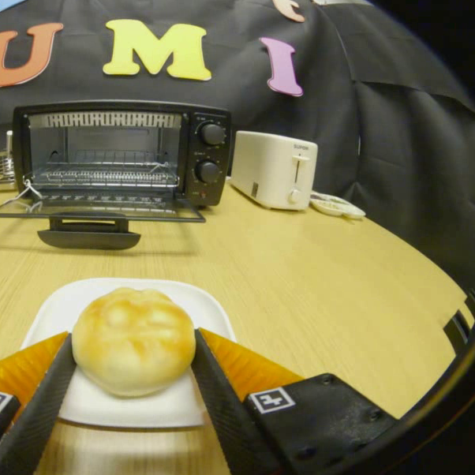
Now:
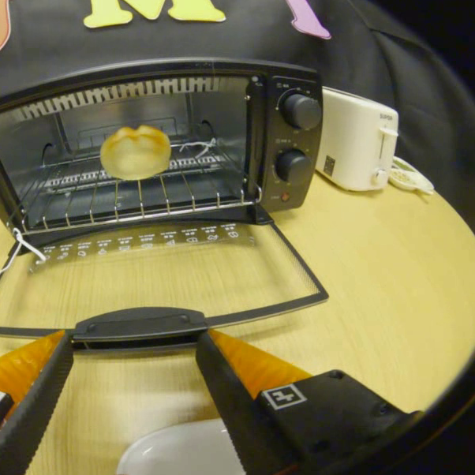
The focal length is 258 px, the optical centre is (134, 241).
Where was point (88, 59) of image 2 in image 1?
[98, 101]
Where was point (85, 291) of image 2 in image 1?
hidden
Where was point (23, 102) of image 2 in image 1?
[51, 110]
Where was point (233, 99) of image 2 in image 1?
[176, 131]
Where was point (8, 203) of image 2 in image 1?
[25, 168]
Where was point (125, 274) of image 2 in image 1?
hidden
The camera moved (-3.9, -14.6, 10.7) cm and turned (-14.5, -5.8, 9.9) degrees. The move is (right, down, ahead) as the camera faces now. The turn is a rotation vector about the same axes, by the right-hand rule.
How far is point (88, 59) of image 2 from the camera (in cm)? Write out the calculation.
Match in image 1: (98, 101)
Lens distortion: too large to triangulate
Estimated depth ≈ 42.4 cm
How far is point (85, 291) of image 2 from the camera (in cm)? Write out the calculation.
Match in image 1: hidden, so can't triangulate
Estimated depth ≈ 23.5 cm
